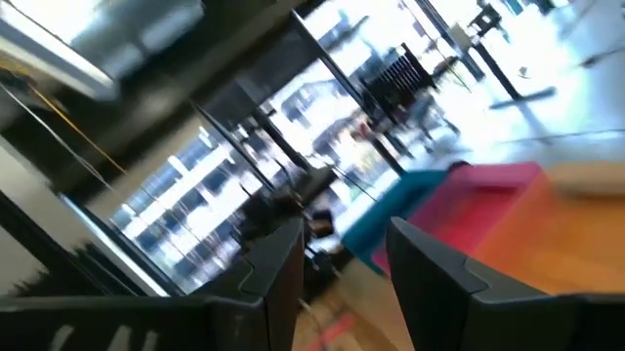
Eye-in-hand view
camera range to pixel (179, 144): 3.43 m.
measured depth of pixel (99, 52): 2.83 m.
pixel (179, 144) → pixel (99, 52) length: 1.09 m.
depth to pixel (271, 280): 0.06 m.
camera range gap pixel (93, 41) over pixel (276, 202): 2.08 m.
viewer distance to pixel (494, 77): 3.60 m.
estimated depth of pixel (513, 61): 3.65 m.
